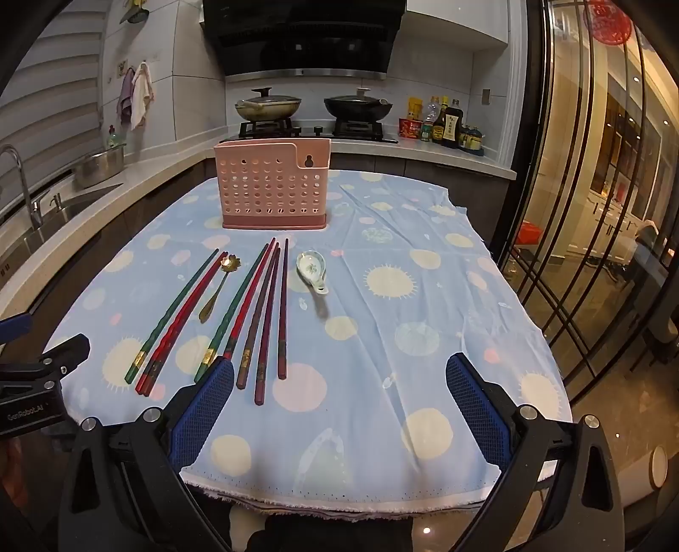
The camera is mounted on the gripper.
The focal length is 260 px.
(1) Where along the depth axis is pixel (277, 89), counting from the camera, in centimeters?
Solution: 115.5 centimeters.
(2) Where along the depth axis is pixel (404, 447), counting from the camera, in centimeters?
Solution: 17.4 centimeters.
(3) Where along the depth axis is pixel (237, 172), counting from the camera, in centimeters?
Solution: 36.6 centimeters.
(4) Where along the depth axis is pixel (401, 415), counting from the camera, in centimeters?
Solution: 19.6 centimeters.
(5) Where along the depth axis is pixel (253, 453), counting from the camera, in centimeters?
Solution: 16.2 centimeters.
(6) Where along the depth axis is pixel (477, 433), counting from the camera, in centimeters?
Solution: 7.8 centimeters.
